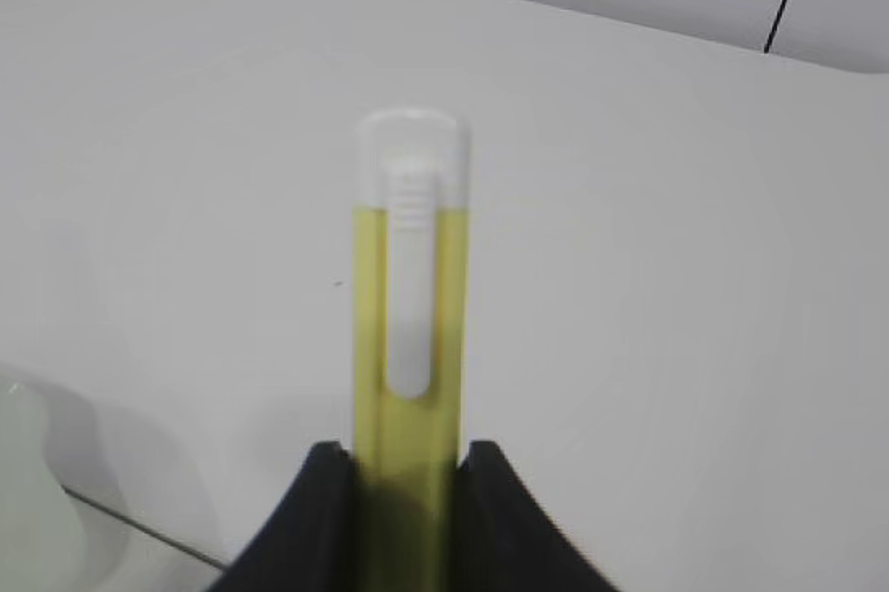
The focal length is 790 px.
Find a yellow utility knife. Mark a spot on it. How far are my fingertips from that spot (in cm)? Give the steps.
Where the fingertips would meet: pixel (399, 465), depth ≈ 12.1 cm
Yellow utility knife: pixel (412, 211), depth ≈ 9.8 cm
Ahead = object depth - fingertip depth = 9.8 - 12.1 = -2.3 cm
Right of the fingertips ≈ 0.2 cm
Down from the fingertips ≈ -3.6 cm
Total distance = √(ahead² + right² + down²) = √((-2.3)² + 0.2² + (-3.6)²) = 4.3 cm
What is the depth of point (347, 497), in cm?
10.0
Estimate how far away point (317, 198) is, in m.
0.51
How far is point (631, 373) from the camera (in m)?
0.41
